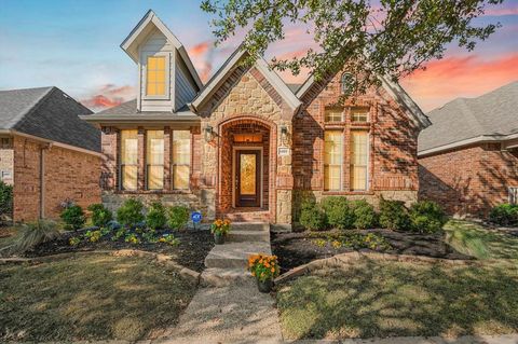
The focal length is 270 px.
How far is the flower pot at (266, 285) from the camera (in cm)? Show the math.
Opposite edges: (256, 285), (273, 285)
Real span ~ 29.0 cm
Span in the image = 273 - 256 = 17 px
Distance from the camera = focal length * real span / span in the image = 270 * 29.0 / 17 = 460.6 cm
